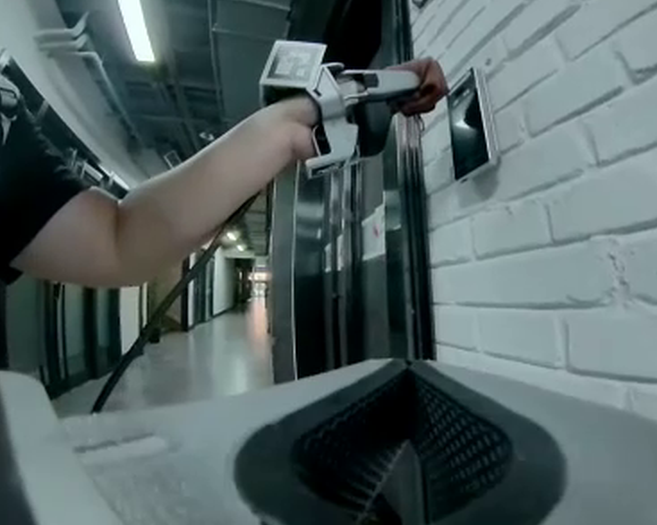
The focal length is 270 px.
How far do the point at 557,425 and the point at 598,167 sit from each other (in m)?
0.238

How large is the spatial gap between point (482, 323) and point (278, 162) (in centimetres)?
32.2

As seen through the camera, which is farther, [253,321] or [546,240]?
[253,321]

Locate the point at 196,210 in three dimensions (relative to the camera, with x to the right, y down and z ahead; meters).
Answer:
(-0.141, -0.051, 0.284)

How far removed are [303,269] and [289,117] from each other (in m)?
2.054

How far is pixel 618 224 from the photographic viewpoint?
140 millimetres

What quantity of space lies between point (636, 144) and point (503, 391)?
0.233 meters

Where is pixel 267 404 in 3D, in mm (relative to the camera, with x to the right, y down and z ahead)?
(-22, 47, 90)

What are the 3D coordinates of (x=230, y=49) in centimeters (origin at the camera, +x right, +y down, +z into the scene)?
(-92.4, -168.2, 187.6)

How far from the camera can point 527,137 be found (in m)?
0.227

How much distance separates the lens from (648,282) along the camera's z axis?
0.117 meters

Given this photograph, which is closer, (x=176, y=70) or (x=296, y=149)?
(x=296, y=149)

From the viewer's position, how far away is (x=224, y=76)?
2.198 metres

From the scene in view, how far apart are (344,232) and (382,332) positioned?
0.555 m

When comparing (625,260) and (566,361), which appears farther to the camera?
(566,361)

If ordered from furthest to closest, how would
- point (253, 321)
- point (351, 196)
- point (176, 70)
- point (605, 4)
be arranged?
point (253, 321) → point (176, 70) → point (351, 196) → point (605, 4)

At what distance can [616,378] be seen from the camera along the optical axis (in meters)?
0.142

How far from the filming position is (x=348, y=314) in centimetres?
134.4

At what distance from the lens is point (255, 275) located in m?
4.108

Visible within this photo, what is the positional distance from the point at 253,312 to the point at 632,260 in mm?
4117

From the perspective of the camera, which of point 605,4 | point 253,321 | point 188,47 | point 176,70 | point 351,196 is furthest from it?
point 253,321

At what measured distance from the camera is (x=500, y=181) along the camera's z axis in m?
0.274

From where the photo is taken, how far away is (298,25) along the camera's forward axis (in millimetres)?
1873
